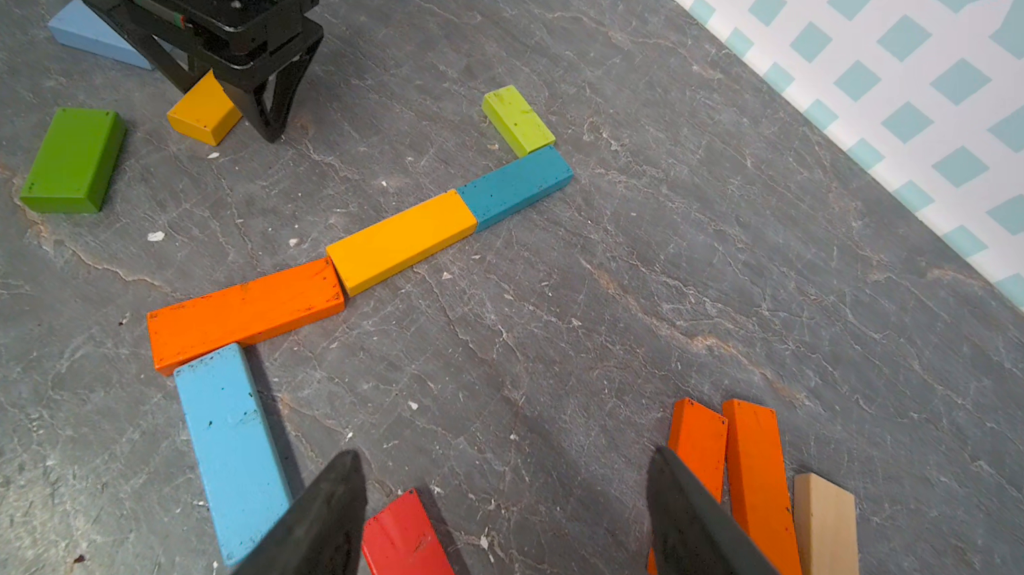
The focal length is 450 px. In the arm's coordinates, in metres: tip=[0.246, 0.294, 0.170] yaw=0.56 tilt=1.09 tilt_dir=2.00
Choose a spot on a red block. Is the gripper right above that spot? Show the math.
Red block: at (415, 565)
Where the gripper would land: (430, 530)
Gap right in the picture ≈ -0.005 m
Gap up in the picture ≈ -0.012 m
Picture right, in the arm's axes = (cos(yaw), sin(yaw)) = (cos(0.56), sin(0.56)) = (0.847, 0.531)
Picture up, in the arm's axes = (-sin(yaw), cos(yaw)) = (-0.531, 0.847)
Move = gap right * picture right + gap up * picture up = -0.005 * (0.847, 0.531) + (-0.012) * (-0.531, 0.847) = (0.002, -0.013) m
Target = tip + move = (0.246, 0.294) + (0.002, -0.013) = (0.248, 0.281) m
Distance to move = sqrt(0.002^2 + (-0.013)^2) = 0.013 m
Lined up (within 0.02 m)? 0.013 < 0.02, so yes
